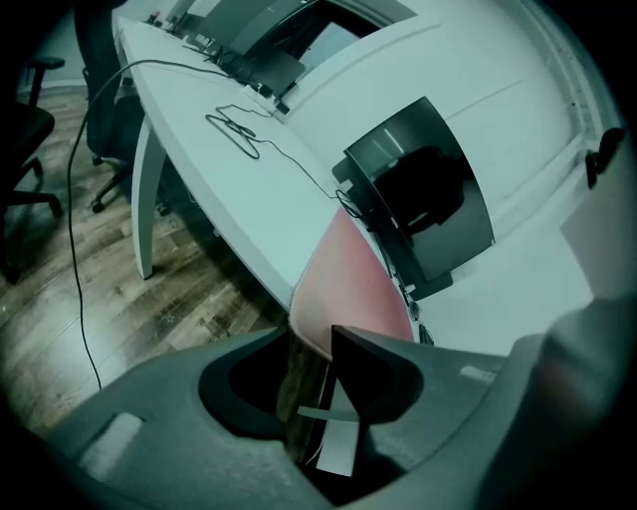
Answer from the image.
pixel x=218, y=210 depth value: 106 millimetres
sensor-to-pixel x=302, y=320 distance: 113 millimetres
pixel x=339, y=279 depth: 189 millimetres
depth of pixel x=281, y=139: 338 millimetres
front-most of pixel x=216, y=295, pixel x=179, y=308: pixel x=179, y=308
